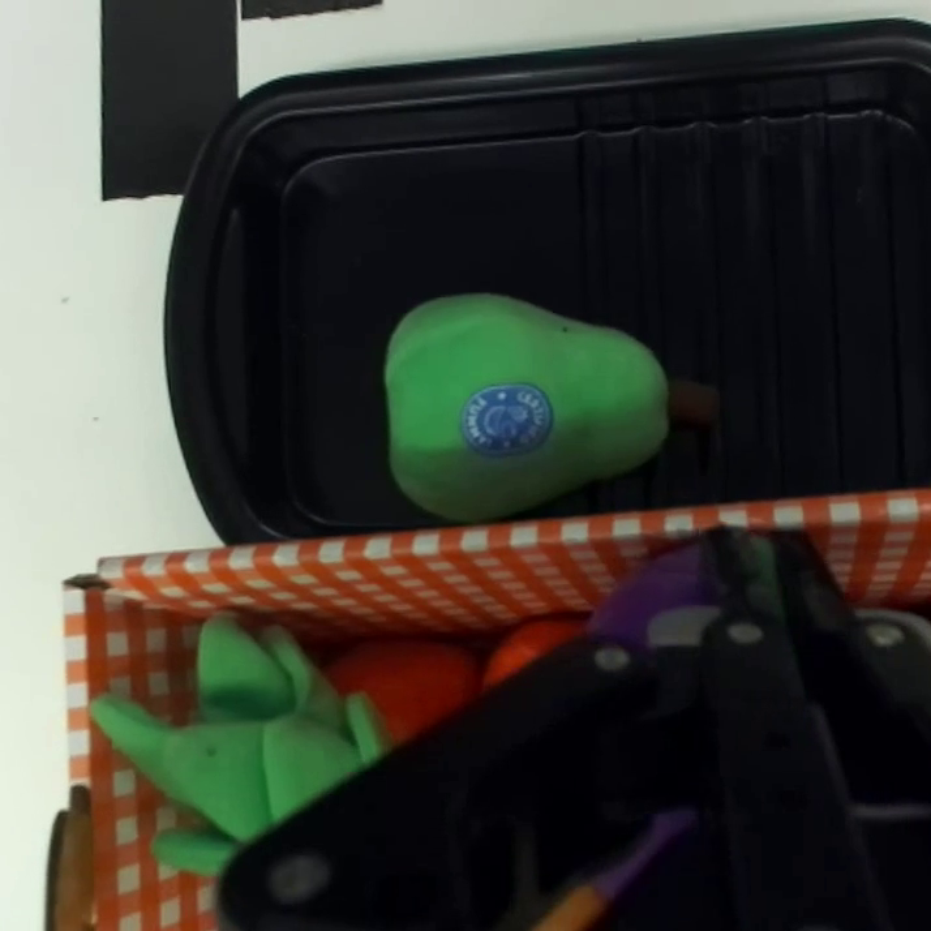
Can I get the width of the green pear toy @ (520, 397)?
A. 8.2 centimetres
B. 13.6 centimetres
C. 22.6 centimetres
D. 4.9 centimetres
D

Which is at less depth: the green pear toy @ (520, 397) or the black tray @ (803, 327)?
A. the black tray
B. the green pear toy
B

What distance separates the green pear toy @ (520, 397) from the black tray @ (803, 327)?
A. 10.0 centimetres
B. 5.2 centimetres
A

